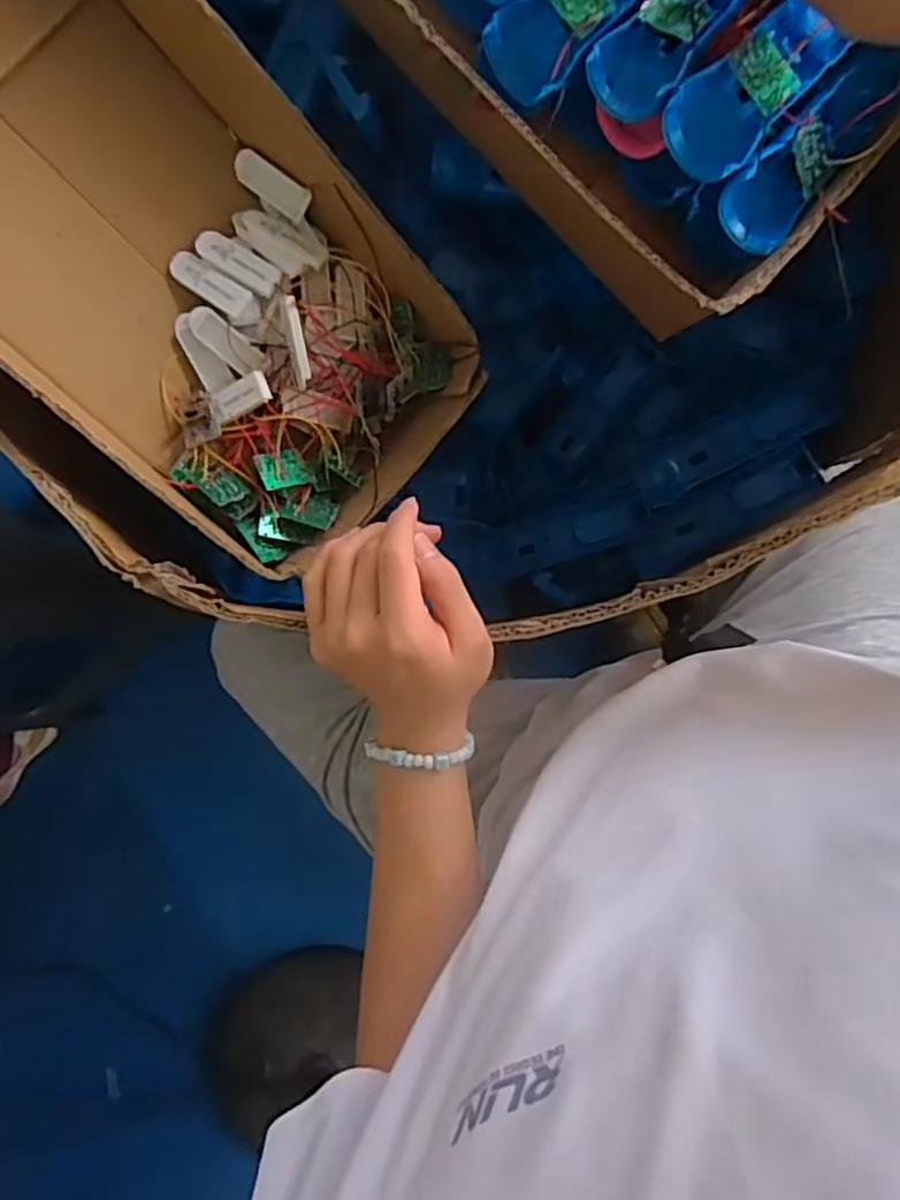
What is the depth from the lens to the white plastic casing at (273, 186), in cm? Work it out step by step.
Opposite edges: (234, 161), (306, 212)
True size across the view: about 5.9 cm
Size in the image = sqrt((306 - 234)^2 + (212 - 161)^2) = 88 px
Focal length: about 750 px
Depth = focal length * true size / size in the image = 750 * 5.9 / 88 = 50.3 cm
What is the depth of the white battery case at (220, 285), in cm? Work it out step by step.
Opposite edges: (172, 257), (259, 321)
True size across the view: about 7.3 cm
Size in the image = sqrt((259 - 172)^2 + (321 - 257)^2) = 108 px
Depth = focal length * true size / size in the image = 750 * 7.3 / 108 = 50.7 cm
